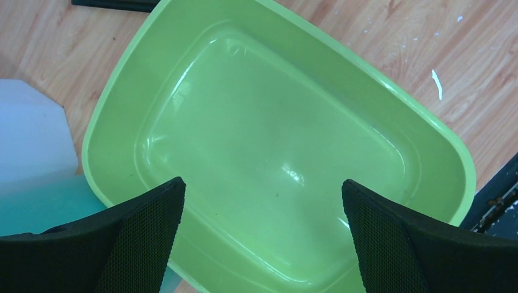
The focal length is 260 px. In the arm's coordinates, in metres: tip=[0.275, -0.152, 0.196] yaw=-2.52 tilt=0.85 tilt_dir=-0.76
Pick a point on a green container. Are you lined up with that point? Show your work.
Green container: pixel (245, 107)
Where the gripper would land if lowered vertically: (295, 158)
Error right in the picture ~ -0.065 m
Error up in the picture ~ 0.064 m
Picture right, in the arm's axes = (cos(yaw), sin(yaw)) = (cos(-2.52), sin(-2.52)) = (-0.813, -0.582)
Picture up, in the arm's axes = (-sin(yaw), cos(yaw)) = (0.582, -0.813)
Move = error right * picture right + error up * picture up = -0.065 * (-0.813, -0.582) + 0.064 * (0.582, -0.813) = (0.090, -0.014) m
Target = tip + move = (0.275, -0.152) + (0.090, -0.014) = (0.365, -0.166) m
Distance to move = sqrt(0.090**2 + (-0.014)**2) = 0.091 m
Lined up (within 0.02 m)? 0.091 >= 0.02, so no
